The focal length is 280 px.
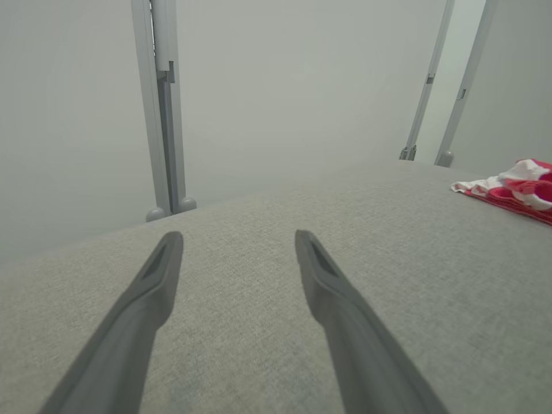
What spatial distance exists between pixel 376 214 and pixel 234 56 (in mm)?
437

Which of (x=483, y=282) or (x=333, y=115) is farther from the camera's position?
(x=333, y=115)

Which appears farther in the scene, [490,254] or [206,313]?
[490,254]

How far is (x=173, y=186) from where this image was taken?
0.57 metres

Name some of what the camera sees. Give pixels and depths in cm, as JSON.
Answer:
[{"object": "garment", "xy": [546, 192], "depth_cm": 30.4}]

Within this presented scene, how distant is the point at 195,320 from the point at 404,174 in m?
0.39

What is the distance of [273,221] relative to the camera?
10.52 inches

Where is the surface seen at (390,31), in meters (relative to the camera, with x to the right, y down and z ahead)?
(0.322, -0.496, 0.842)

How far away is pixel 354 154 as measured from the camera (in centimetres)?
95.2

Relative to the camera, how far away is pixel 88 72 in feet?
1.28

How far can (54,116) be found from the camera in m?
0.38

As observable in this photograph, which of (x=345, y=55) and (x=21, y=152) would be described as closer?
(x=21, y=152)

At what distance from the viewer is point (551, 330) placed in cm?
16.8

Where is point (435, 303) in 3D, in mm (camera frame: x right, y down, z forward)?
(97, 59, 179)

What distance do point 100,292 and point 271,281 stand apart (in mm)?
110

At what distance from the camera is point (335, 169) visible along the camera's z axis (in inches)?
36.14

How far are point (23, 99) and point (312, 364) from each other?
1.548 feet

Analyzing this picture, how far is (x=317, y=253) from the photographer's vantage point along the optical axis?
94 mm
